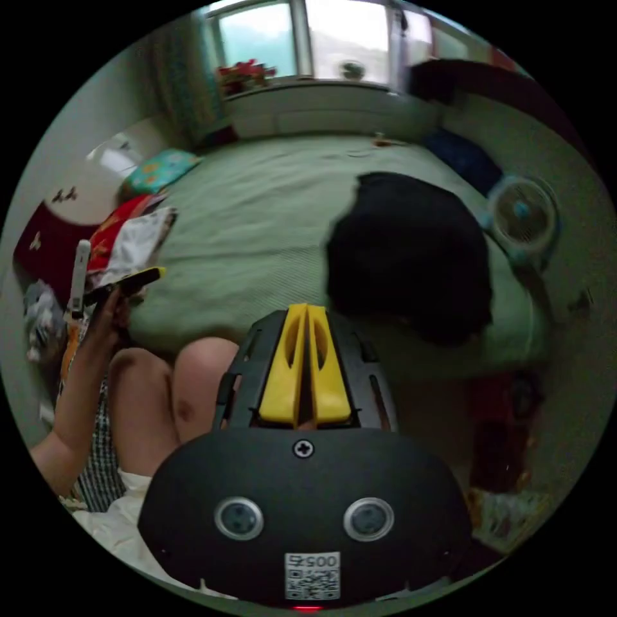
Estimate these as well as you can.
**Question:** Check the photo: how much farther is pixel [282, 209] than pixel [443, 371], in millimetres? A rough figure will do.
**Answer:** 195 mm

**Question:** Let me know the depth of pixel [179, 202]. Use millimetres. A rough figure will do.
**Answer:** 657 mm

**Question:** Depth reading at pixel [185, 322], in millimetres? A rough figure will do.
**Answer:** 387 mm

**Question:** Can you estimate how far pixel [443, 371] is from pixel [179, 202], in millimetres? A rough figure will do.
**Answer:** 1201 mm

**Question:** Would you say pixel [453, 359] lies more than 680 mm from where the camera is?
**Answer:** no

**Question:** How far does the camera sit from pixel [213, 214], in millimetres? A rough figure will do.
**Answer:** 539 mm

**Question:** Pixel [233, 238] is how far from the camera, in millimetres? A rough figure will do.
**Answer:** 475 mm

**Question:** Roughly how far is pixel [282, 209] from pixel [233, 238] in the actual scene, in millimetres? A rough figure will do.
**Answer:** 175 mm

